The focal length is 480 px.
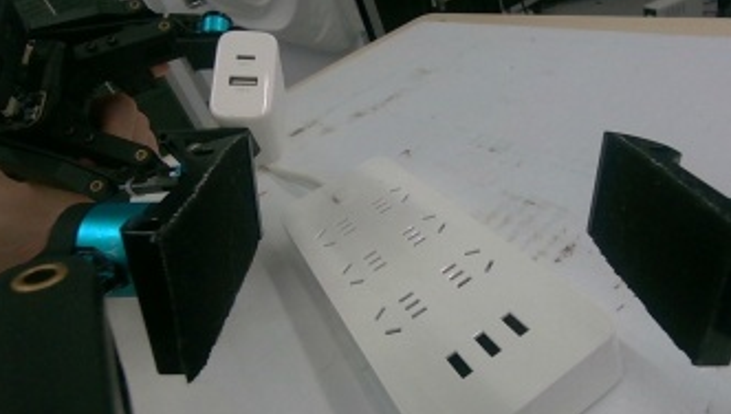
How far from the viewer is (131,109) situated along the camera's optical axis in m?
0.28

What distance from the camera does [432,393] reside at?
0.18 metres

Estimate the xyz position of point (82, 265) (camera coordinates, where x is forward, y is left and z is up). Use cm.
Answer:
(7.0, 4.0, -0.8)

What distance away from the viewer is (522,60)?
1.528 ft

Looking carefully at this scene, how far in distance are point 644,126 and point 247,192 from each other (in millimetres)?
299

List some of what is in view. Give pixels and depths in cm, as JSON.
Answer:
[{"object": "strip", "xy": [450, 289], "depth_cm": 22.0}, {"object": "charger", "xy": [245, 84], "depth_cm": 21.3}]

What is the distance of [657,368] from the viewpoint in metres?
0.19

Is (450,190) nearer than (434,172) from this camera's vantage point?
Yes

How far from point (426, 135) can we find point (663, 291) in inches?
13.18

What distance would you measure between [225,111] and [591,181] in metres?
0.22

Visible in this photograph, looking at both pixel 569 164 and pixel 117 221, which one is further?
pixel 569 164

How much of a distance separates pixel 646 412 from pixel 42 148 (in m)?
0.27

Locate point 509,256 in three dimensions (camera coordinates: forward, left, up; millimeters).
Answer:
(223, -68, -23)

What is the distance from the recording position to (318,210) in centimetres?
31.7

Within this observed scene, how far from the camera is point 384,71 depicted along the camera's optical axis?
1.907 ft

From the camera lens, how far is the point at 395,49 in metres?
0.64

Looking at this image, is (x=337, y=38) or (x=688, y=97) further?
(x=337, y=38)

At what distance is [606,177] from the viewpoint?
104 mm
